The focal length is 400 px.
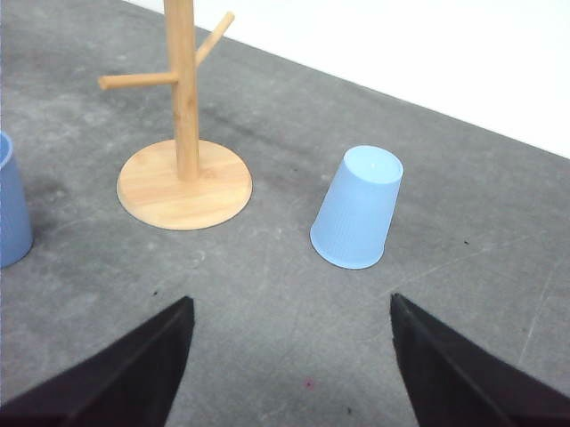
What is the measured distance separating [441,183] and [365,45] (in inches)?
11.40

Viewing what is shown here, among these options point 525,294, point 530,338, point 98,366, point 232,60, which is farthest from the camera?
point 232,60

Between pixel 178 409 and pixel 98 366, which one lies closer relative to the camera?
pixel 98 366

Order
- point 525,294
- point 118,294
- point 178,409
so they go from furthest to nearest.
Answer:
point 525,294, point 118,294, point 178,409

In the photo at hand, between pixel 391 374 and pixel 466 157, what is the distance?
37.9 cm

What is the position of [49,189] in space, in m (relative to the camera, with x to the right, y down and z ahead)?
(-0.264, -0.025, 0.439)

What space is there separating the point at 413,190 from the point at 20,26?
718mm

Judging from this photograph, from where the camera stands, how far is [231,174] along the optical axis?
0.480 metres

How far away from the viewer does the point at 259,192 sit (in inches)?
19.11

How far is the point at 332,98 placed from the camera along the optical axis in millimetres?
673

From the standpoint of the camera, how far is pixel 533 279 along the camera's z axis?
1.467 feet

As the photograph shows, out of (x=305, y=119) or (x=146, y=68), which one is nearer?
(x=305, y=119)

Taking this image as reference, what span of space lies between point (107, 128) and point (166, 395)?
1.645 ft

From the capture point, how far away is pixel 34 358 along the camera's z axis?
31.3cm

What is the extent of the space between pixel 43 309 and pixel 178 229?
0.136 m

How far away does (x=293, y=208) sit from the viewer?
47.3 cm

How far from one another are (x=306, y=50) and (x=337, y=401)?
606 millimetres

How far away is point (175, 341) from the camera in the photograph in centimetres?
10.5

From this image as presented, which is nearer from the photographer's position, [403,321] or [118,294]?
[403,321]

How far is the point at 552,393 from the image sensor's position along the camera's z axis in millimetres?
74

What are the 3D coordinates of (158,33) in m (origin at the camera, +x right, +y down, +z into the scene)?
(-0.250, -0.334, 0.753)

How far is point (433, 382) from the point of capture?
0.314 ft

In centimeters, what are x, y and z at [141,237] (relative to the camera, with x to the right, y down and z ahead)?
(-15.4, 2.6, 41.1)
